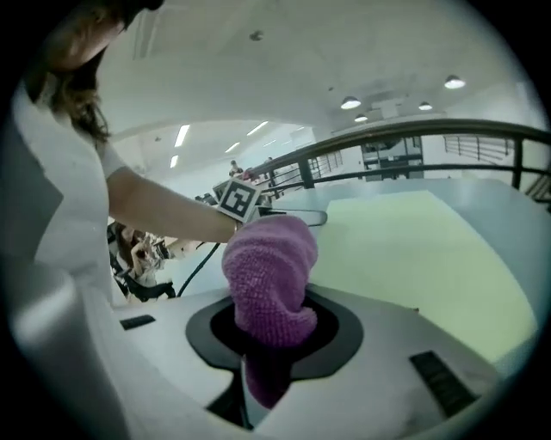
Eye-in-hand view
ok so the point at 355,123 and the point at 281,276, which one is further away from the camera in this shot
A) the point at 355,123 B) the point at 281,276
A
Does the point at 287,97 or the point at 295,284 sit farther from the camera?
A) the point at 295,284 B) the point at 287,97
B
From this vantage point, how far off is the purple knitted cloth at 269,276?
A) 64mm B) 97mm
A
Which of the point at 317,98 and the point at 380,187 is at the greater distance from the camera?
A) the point at 380,187 B) the point at 317,98
B
200mm — is the point at 309,241 closer than that to the camera?
A) Yes B) No
A
